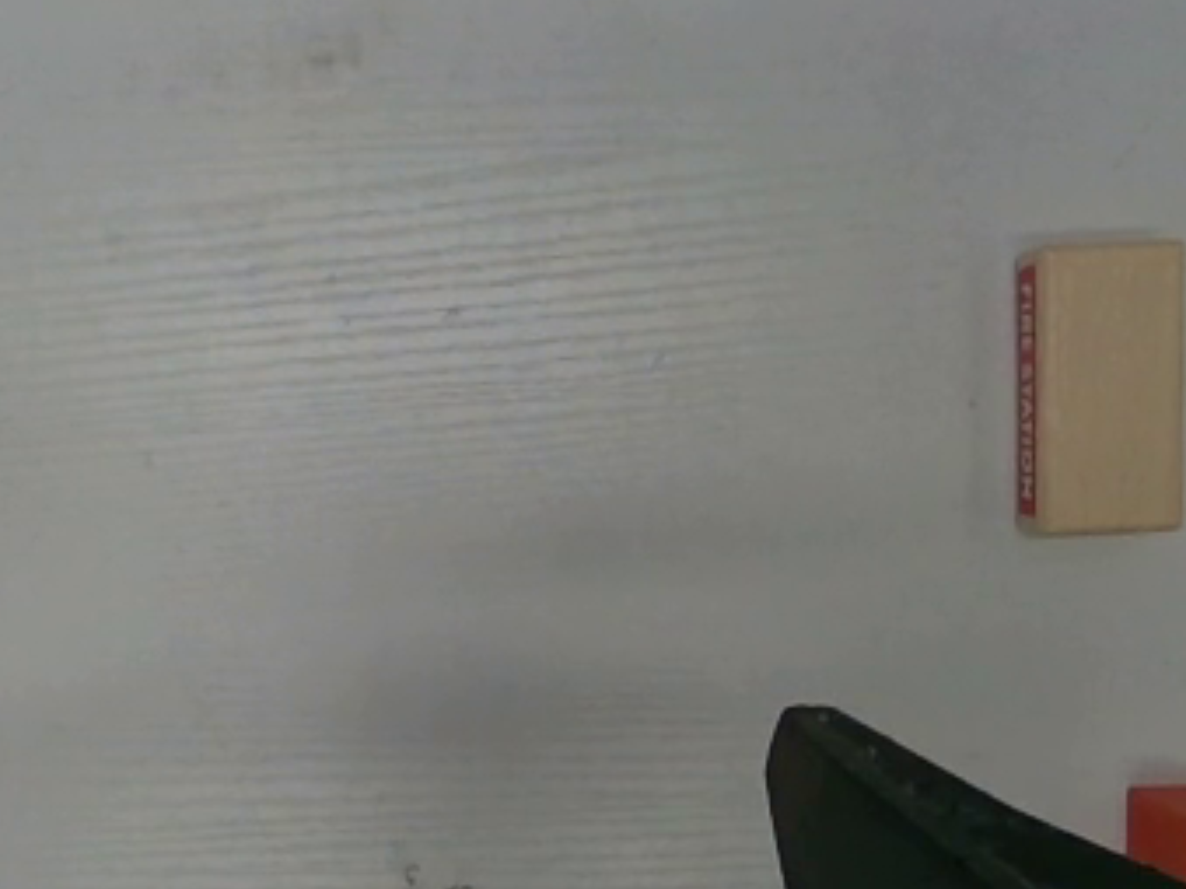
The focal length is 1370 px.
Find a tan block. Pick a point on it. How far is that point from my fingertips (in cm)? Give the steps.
Where the fingertips would meet: at (370, 731), depth ≈ 14.9 cm
Tan block: at (1103, 386), depth ≈ 27.6 cm
Forward = object depth − fingertip depth = 27.6 − 14.9 = 12.7 cm
Right of the fingertips ≈ 14.4 cm
Down from the fingertips ≈ -5.5 cm
Straight-line distance = √(forward² + right² + down²) = √(12.7² + 14.4² + (-5.5)²) = 20.0 cm
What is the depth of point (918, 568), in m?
0.29
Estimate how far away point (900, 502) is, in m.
0.29
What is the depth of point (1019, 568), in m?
0.29
